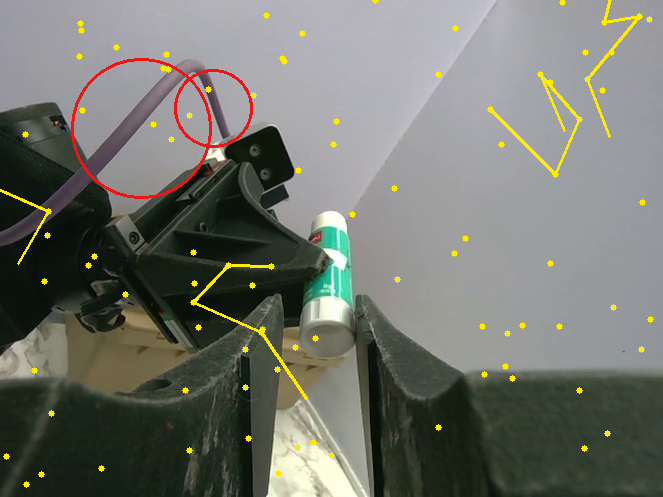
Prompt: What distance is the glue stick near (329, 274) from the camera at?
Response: 15.7 cm.

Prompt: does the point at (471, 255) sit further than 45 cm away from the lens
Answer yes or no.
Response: Yes.

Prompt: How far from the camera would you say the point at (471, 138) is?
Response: 78.8 cm.

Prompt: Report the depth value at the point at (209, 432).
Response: 6.3 cm.

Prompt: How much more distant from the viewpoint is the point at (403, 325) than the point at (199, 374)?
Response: 72.3 cm.

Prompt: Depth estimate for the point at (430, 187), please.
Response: 82.6 cm.

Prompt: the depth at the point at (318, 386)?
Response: 90.2 cm.

